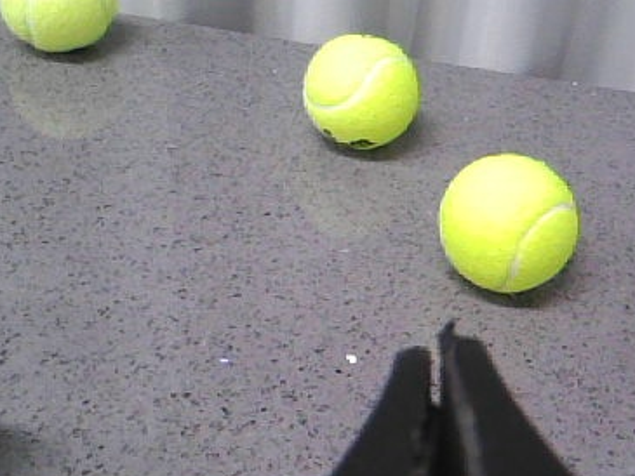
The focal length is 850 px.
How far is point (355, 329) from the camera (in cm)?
38.5
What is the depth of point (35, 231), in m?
0.41
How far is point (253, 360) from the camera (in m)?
0.36
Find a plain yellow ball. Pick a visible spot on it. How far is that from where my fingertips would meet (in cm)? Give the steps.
Where the fingertips would meet: pixel (447, 407), depth ≈ 11.7 cm
Plain yellow ball: pixel (507, 209), depth ≈ 38.8 cm
Ahead = object depth - fingertip depth = 38.8 - 11.7 = 27.1 cm
Right of the fingertips ≈ 3.4 cm
Down from the fingertips ≈ -1.5 cm
Straight-line distance = sqrt(ahead^2 + right^2 + down^2) = sqrt(27.1^2 + 3.4^2 + (-1.5)^2) = 27.4 cm
